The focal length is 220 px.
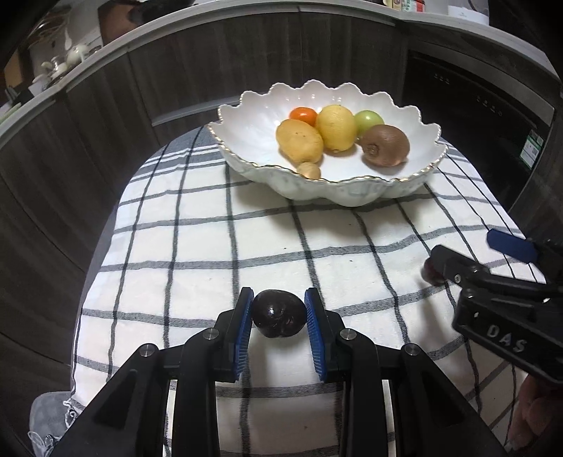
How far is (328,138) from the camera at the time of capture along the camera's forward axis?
234 mm

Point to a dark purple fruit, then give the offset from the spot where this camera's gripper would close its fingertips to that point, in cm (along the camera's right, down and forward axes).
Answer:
(279, 314), offset (0.0, 0.1, -3.2)

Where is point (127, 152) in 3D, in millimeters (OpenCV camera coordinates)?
(-647, -371, 702)

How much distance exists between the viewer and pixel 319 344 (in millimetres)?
75

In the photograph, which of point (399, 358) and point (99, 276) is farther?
point (99, 276)

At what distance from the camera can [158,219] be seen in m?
0.218

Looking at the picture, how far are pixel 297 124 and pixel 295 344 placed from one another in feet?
0.763

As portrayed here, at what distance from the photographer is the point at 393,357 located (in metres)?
0.065

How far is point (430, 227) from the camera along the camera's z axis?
0.614 ft

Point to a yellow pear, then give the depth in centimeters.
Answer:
(299, 141), 22.6 centimeters

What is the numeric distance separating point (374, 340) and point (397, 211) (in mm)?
138

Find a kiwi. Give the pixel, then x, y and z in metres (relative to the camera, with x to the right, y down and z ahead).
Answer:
[385, 145], at (0.118, -0.104, 0.203)

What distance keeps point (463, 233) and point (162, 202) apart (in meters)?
0.356

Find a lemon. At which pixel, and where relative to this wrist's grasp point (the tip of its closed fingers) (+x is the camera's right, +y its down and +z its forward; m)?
(335, 128), offset (0.066, -0.164, 0.094)

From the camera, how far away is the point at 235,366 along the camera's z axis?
2.54 inches

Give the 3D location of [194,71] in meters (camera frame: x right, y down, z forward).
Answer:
(-0.285, -0.564, 0.523)

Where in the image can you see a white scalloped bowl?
[246, 141]

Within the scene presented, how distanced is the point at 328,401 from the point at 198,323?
10.8cm

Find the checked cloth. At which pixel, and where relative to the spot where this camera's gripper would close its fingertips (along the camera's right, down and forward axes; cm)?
(317, 253), offset (3.2, -2.2, 5.0)

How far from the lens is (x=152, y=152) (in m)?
0.742

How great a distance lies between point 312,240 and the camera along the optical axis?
0.189 m

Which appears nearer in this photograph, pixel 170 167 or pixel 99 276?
pixel 99 276

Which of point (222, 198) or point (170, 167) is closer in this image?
point (222, 198)
